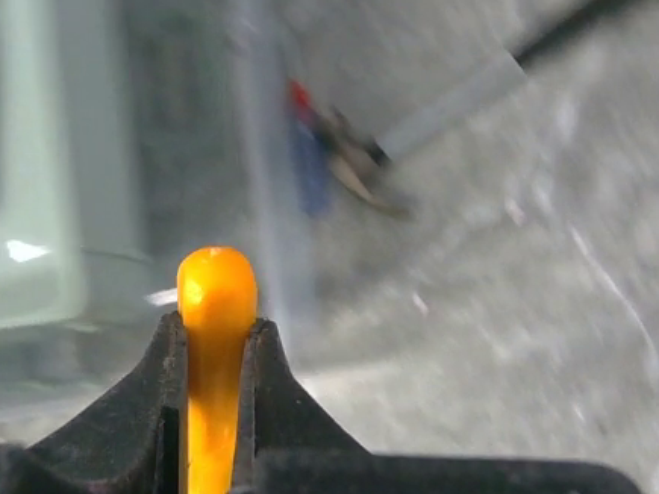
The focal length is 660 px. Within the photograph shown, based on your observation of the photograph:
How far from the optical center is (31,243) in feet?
0.793

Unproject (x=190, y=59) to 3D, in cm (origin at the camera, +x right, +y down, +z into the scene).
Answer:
(-10.0, -13.3, 45.7)

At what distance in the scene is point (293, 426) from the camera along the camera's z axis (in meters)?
0.085

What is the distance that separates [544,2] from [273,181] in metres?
0.189

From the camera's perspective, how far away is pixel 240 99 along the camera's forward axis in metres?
0.442

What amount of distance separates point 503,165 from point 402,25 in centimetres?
10.9

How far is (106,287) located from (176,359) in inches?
4.04

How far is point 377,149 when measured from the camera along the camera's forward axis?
40.2cm

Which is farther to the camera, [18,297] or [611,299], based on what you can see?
[611,299]

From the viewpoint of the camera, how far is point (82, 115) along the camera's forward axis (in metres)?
0.218

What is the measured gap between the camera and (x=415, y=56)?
40.9 centimetres

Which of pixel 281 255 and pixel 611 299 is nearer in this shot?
pixel 611 299

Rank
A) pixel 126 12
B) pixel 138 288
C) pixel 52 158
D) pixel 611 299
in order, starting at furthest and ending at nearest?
pixel 126 12
pixel 611 299
pixel 138 288
pixel 52 158

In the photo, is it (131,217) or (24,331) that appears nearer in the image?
(24,331)

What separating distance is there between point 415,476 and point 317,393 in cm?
37.5

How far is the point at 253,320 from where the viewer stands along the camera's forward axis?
13.5 centimetres

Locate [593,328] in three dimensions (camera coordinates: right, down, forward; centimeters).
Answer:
(13.6, 4.3, 36.2)

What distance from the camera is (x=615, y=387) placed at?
0.356 m

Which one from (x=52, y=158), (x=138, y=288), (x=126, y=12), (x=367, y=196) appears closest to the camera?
(x=52, y=158)

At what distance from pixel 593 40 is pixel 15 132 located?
307 mm

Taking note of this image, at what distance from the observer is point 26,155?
9.75 inches

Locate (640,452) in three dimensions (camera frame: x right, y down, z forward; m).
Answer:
(0.154, 0.103, 0.349)

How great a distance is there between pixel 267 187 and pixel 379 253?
0.086 m
